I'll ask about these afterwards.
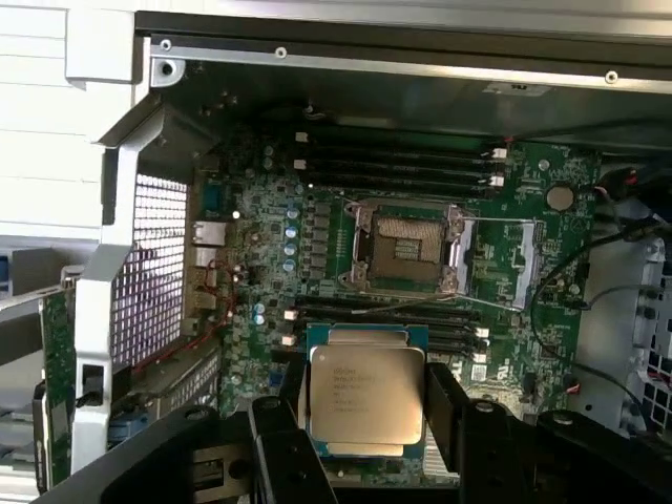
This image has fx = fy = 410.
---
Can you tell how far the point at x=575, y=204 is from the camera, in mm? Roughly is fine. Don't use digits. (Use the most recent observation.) three hundred twenty-five millimetres
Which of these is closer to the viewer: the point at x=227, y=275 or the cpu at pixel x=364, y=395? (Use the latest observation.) the cpu at pixel x=364, y=395
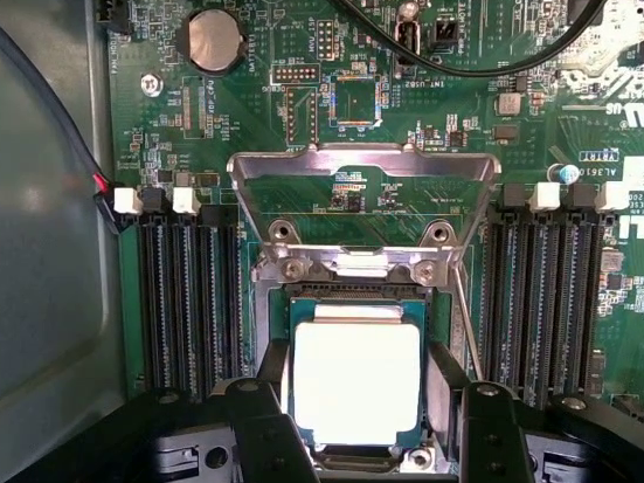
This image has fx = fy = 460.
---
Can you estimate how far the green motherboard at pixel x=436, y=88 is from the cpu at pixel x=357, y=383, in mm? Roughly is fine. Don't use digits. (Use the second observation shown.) one hundred two millimetres
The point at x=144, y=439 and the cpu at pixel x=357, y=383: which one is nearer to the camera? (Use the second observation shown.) the point at x=144, y=439
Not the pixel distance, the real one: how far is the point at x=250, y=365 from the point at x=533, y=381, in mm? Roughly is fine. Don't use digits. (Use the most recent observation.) one hundred four millimetres
